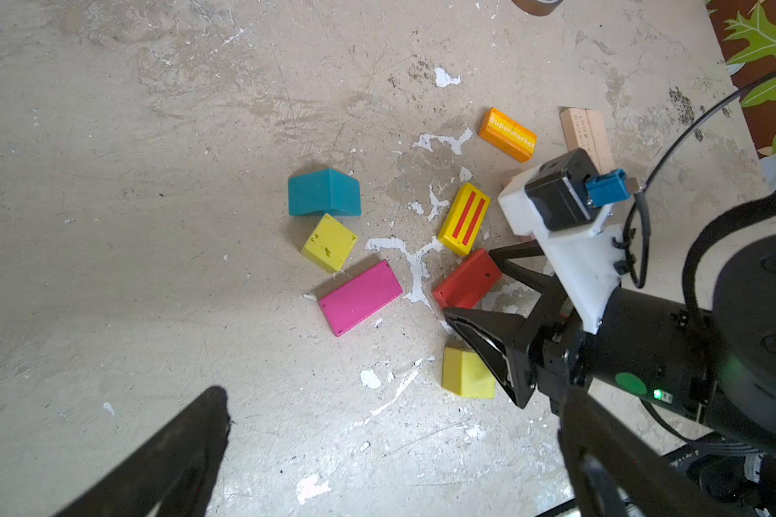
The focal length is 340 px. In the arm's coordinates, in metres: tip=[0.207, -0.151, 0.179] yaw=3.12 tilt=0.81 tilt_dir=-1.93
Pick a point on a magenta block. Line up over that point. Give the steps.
Magenta block: at (350, 305)
Where the gripper would land: (312, 357)
Offset right in the image ≈ 0.024 m
Offset up in the image ≈ 0.035 m
Image right, in the arm's axes = (cos(yaw), sin(yaw)) = (cos(3.12), sin(3.12)) = (-1.000, 0.022)
Image up, in the arm's axes = (-sin(yaw), cos(yaw)) = (-0.022, -1.000)
Move = offset right × image right + offset up × image up = 0.024 × (-1.000, 0.022) + 0.035 × (-0.022, -1.000) = (-0.025, -0.034) m
New position = tip + move = (0.207, -0.151) + (-0.025, -0.034) = (0.182, -0.185) m
Distance to move = √((-0.025)² + (-0.034)²) = 0.042 m
Lined up before moving (within 0.02 m)? 0.042 ≥ 0.02, so no
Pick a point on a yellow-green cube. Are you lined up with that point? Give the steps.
Yellow-green cube: at (327, 248)
Where the gripper would land: (312, 357)
Offset right in the image ≈ 0.002 m
Offset up in the image ≈ 0.070 m
Image right, in the arm's axes = (cos(yaw), sin(yaw)) = (cos(3.12), sin(3.12)) = (-1.000, 0.022)
Image up, in the arm's axes = (-sin(yaw), cos(yaw)) = (-0.022, -1.000)
Move = offset right × image right + offset up × image up = 0.002 × (-1.000, 0.022) + 0.070 × (-0.022, -1.000) = (-0.004, -0.070) m
New position = tip + move = (0.207, -0.151) + (-0.004, -0.070) = (0.203, -0.221) m
Distance to move = √((-0.004)² + (-0.070)²) = 0.070 m
Lined up (within 0.02 m)? 0.070 ≥ 0.02, so no
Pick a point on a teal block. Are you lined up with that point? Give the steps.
Teal block: at (323, 192)
Where the gripper would land: (312, 357)
Offset right in the image ≈ -0.001 m
Offset up in the image ≈ 0.110 m
Image right, in the arm's axes = (cos(yaw), sin(yaw)) = (cos(3.12), sin(3.12)) = (-1.000, 0.022)
Image up, in the arm's axes = (-sin(yaw), cos(yaw)) = (-0.022, -1.000)
Move = offset right × image right + offset up × image up = -0.001 × (-1.000, 0.022) + 0.110 × (-0.022, -1.000) = (-0.001, -0.110) m
New position = tip + move = (0.207, -0.151) + (-0.001, -0.110) = (0.206, -0.261) m
Distance to move = √((-0.001)² + (-0.110)²) = 0.110 m
Lined up (within 0.02 m)? 0.110 ≥ 0.02, so no
